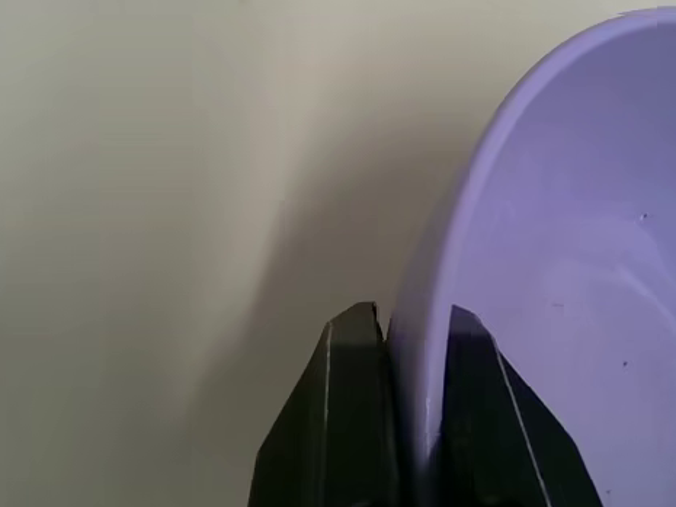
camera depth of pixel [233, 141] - 5.5 inches
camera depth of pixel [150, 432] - 4.5 inches
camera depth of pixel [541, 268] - 5.0 inches
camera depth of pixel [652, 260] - 5.3 inches
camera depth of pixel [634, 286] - 5.3 inches
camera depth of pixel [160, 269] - 5.0 inches
